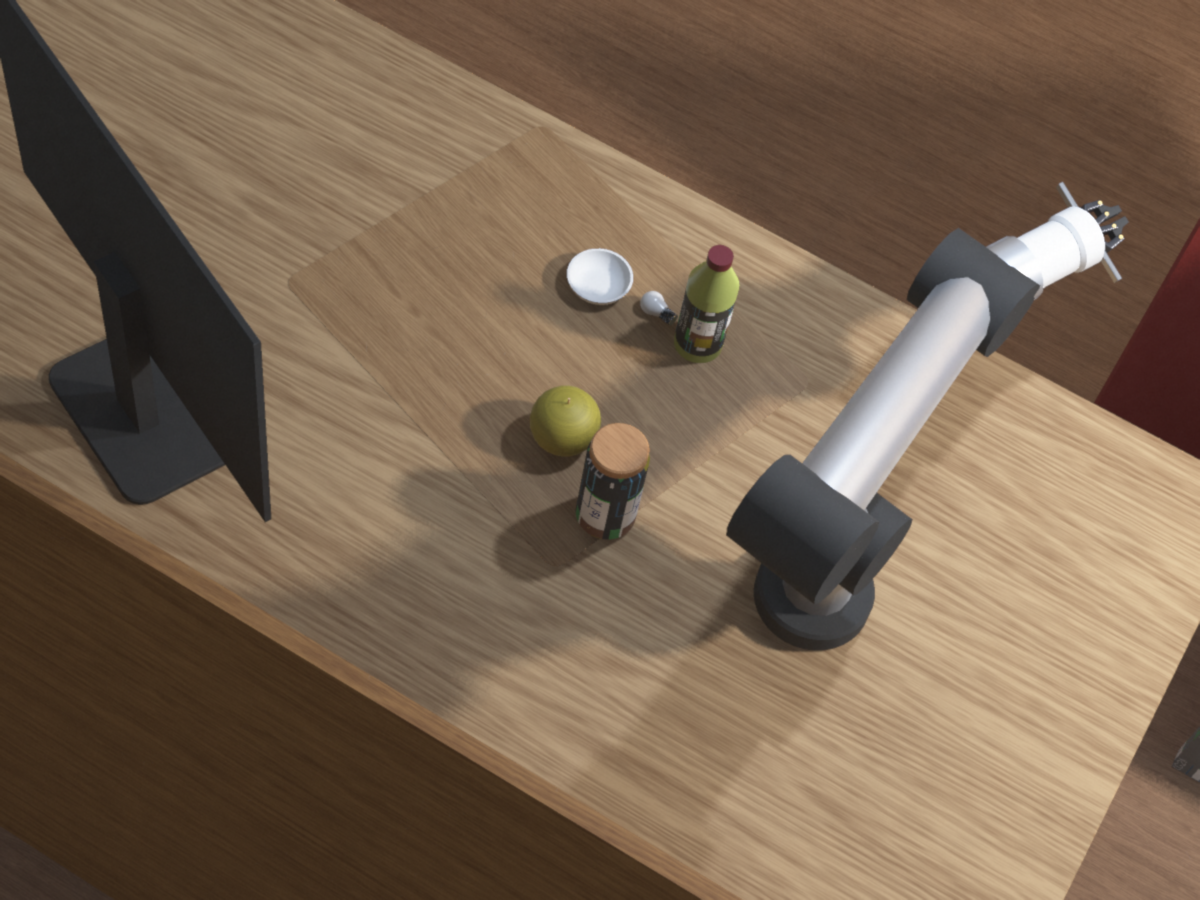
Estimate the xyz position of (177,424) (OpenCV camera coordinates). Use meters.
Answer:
(-0.488, -0.029, 2.414)

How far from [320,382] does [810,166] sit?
5.497 ft

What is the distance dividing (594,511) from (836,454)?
1.176 feet

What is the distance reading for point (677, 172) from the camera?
3876 millimetres

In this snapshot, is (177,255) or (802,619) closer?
(177,255)

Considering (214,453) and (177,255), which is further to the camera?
(214,453)

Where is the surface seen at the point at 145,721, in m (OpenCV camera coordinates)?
(-0.509, 0.304, 2.341)

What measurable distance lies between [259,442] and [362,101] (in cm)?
77.8

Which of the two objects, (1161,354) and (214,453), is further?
(1161,354)

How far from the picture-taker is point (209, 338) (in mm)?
2042

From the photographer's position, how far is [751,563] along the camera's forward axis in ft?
7.908

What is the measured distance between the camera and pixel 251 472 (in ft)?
7.057

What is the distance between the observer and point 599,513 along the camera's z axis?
7.718 ft

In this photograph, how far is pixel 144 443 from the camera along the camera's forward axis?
94.35 inches

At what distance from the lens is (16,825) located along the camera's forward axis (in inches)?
119.66

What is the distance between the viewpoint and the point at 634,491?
2.319 m

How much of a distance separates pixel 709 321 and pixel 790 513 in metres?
0.497
